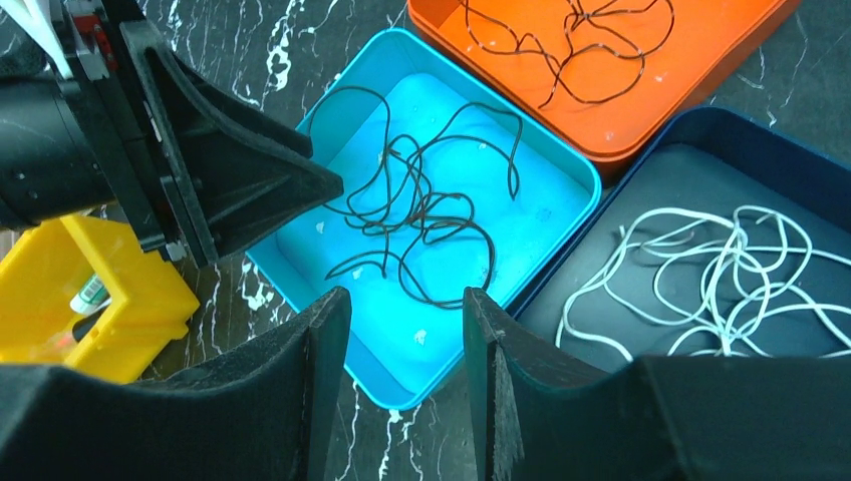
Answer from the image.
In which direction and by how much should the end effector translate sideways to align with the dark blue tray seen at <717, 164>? 18.8 cm right
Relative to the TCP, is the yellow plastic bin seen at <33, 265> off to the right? no
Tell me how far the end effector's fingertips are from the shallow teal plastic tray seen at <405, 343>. 16.6 cm
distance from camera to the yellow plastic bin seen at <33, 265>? 34.4 cm
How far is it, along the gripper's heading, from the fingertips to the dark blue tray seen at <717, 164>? 12.2 cm
